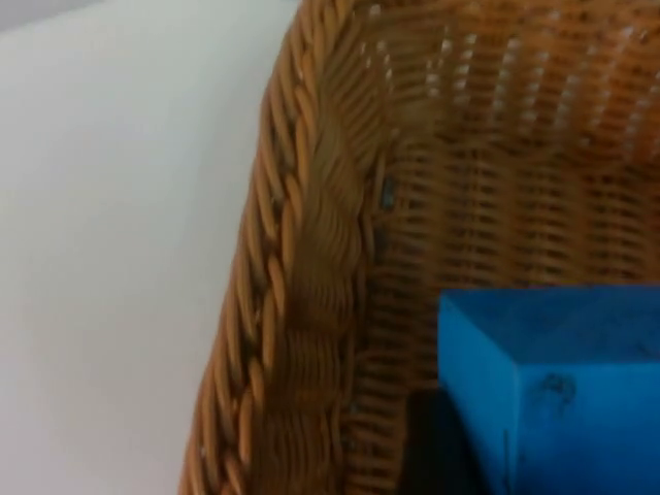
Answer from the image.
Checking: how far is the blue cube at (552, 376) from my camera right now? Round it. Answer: 8 centimeters
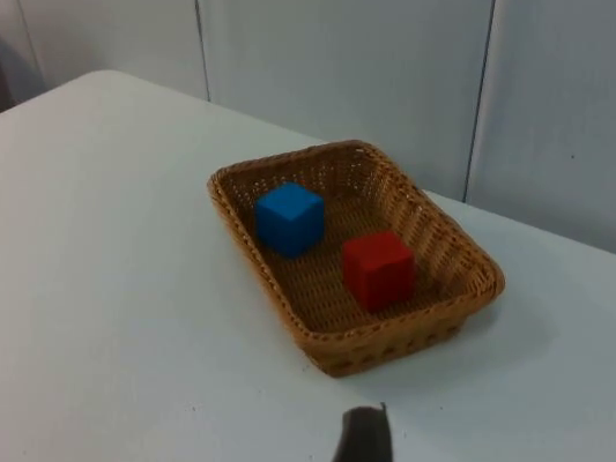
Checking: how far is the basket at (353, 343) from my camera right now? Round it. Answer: 54 centimeters
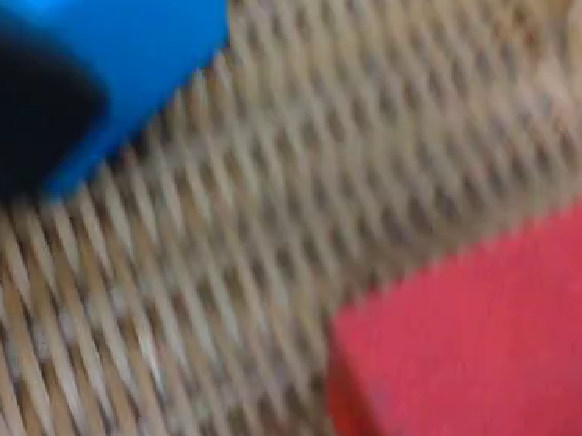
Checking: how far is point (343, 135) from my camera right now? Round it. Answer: 20 centimeters
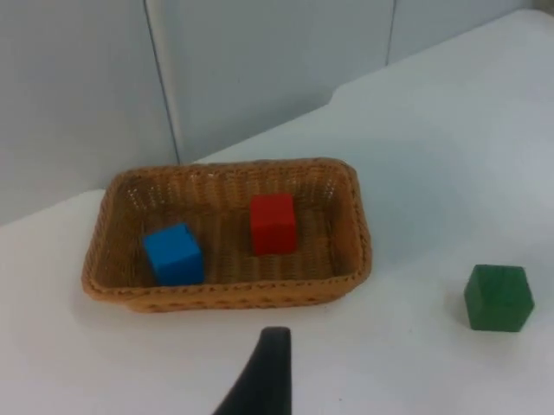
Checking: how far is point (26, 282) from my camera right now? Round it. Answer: 61 centimeters
